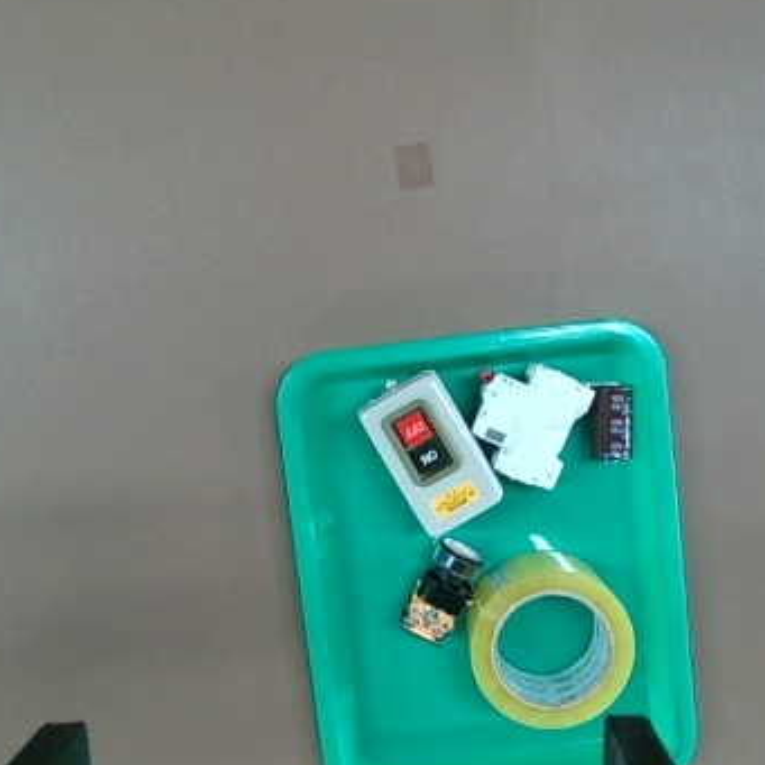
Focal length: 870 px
fingertips to the yellow label at (467, 492) - 40.9 centimetres
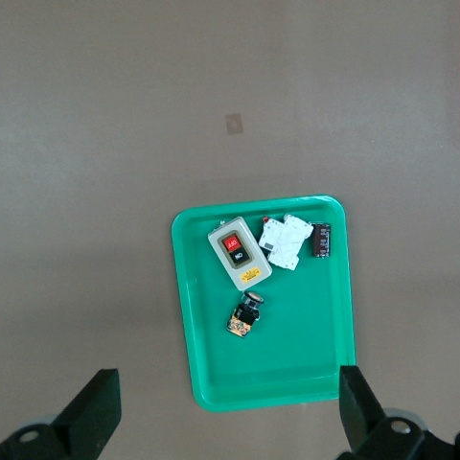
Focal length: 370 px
fingertips to the yellow label at (253, 272) - 38.2 centimetres
